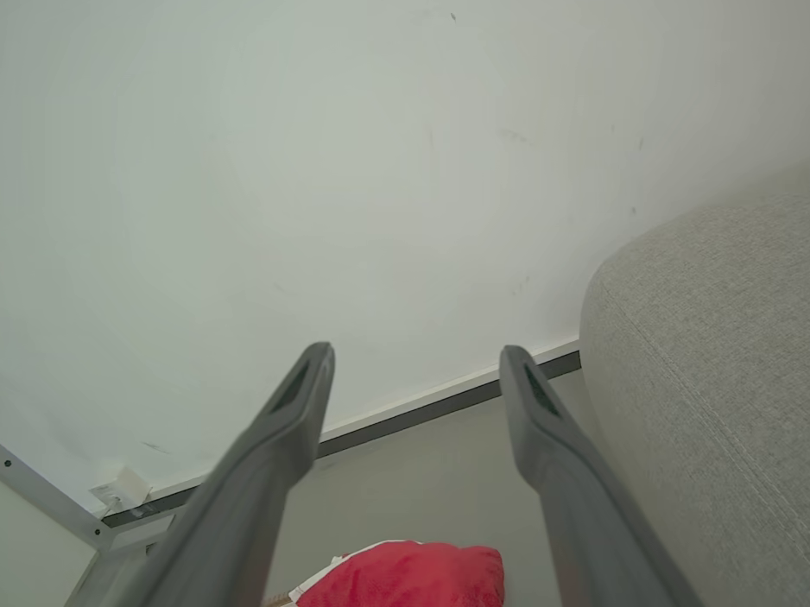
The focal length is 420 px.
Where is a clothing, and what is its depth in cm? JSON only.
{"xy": [405, 576], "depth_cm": 43.2}
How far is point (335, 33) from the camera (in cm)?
51.9
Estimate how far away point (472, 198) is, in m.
0.62
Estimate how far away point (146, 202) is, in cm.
63.1
